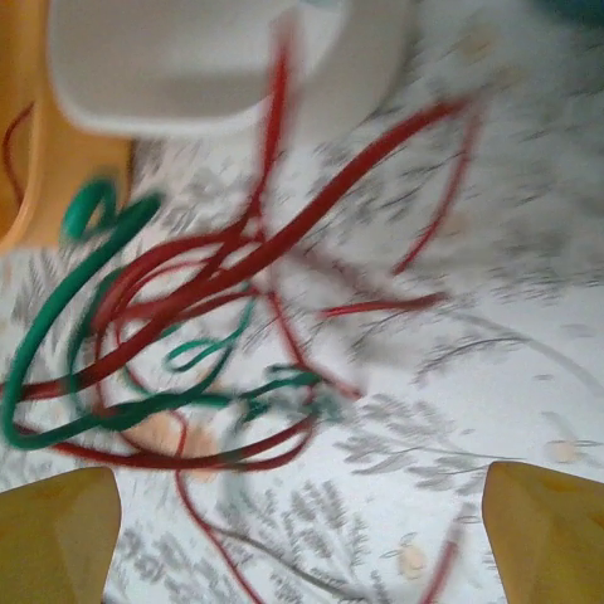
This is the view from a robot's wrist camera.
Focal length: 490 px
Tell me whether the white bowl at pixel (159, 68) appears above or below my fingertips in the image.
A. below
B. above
B. above

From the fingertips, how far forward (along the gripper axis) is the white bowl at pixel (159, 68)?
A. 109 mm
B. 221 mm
B. 221 mm

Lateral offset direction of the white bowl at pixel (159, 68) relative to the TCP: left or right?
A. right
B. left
B. left

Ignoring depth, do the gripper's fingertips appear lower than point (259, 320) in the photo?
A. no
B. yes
B. yes

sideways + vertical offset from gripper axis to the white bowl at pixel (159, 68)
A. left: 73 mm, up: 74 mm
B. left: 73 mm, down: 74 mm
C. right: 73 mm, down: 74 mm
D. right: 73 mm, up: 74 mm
A. left: 73 mm, up: 74 mm

